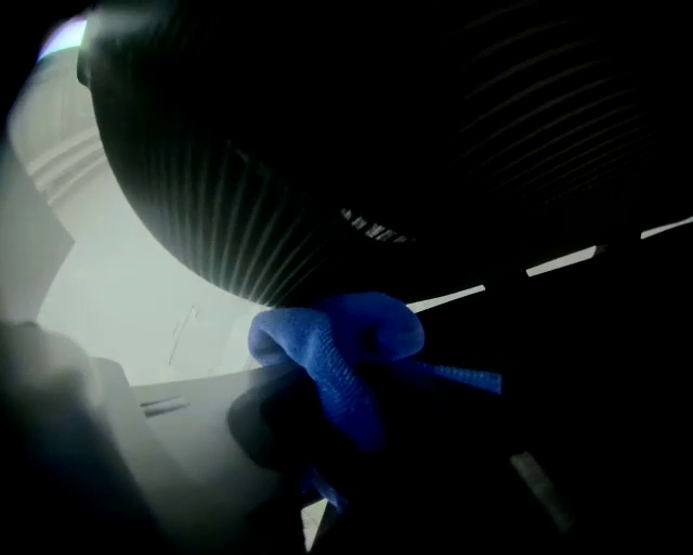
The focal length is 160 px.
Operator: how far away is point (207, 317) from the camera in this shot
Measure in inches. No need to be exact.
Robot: 32
